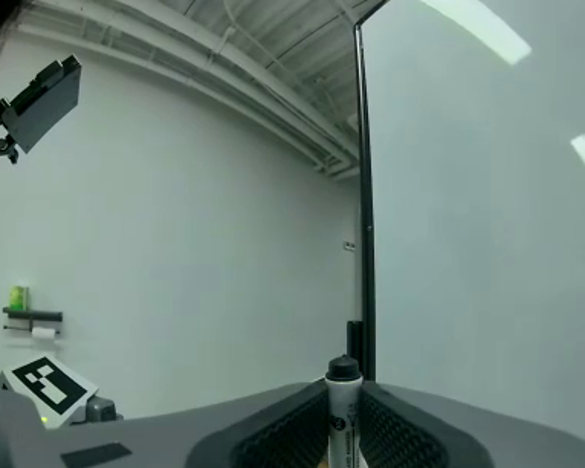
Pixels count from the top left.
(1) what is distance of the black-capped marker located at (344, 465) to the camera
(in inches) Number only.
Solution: 3.1
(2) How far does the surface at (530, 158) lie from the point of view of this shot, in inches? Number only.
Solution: 4.7
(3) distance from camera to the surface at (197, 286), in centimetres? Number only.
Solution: 137.0
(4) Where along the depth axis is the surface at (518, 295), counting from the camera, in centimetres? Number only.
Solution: 11.4
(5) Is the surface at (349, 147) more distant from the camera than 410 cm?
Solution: no
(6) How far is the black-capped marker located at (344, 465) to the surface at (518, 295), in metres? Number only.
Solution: 0.165
